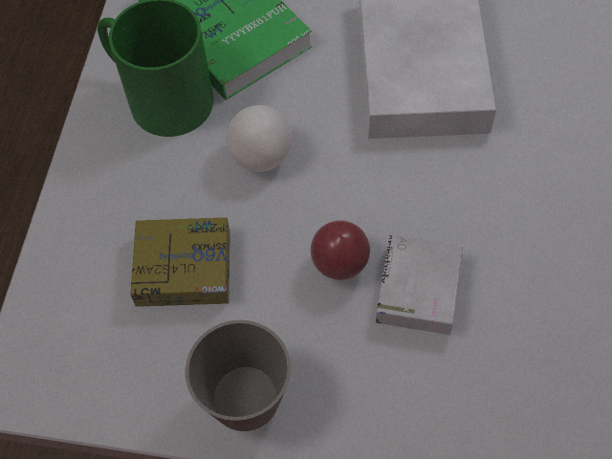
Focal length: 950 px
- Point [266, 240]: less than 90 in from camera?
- Yes.
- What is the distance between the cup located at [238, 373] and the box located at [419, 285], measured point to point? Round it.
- Straight line: 7 in.
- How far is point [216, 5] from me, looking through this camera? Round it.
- 41 in, roughly.
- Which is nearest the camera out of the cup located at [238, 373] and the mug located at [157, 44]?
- Looks like the cup.
